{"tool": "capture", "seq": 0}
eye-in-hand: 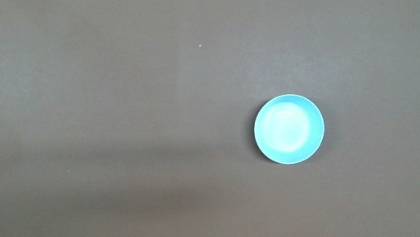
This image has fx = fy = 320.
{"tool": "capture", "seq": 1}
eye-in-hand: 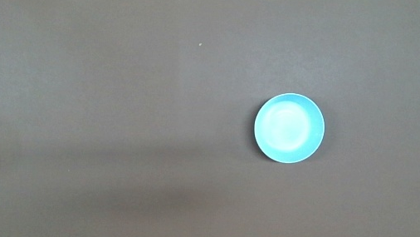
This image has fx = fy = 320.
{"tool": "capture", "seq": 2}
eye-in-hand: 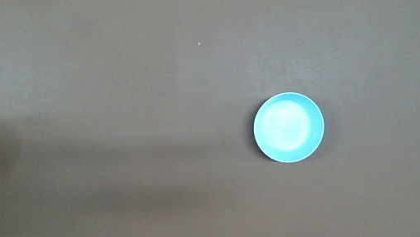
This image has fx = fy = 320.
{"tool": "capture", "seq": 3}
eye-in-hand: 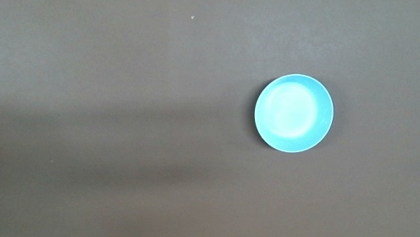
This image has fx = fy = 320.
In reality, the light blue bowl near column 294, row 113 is 12.3 centimeters wide.
